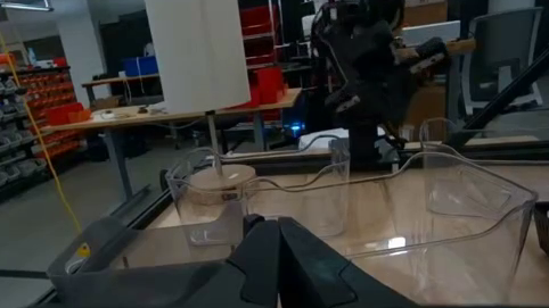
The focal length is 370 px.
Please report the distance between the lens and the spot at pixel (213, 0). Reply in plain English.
Measured from the camera, the spot at pixel (213, 0) is 60cm away.

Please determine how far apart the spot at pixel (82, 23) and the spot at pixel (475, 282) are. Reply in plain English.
The real-world distance between the spot at pixel (82, 23) and the spot at pixel (475, 282) is approximately 568cm.

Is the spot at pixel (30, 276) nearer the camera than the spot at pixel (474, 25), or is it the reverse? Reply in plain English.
In this photo, of the spot at pixel (30, 276) and the spot at pixel (474, 25), the one closer to the camera is the spot at pixel (30, 276).

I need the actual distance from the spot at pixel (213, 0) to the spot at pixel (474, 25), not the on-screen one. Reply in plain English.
The spot at pixel (474, 25) lies at a distance from the spot at pixel (213, 0) of about 292cm.

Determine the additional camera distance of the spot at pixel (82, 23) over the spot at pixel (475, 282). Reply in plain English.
The distance from the camera to the spot at pixel (82, 23) minus the distance to the spot at pixel (475, 282) comes out to 454cm.

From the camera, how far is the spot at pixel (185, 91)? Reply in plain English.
The spot at pixel (185, 91) has a depth from the camera of 65cm.

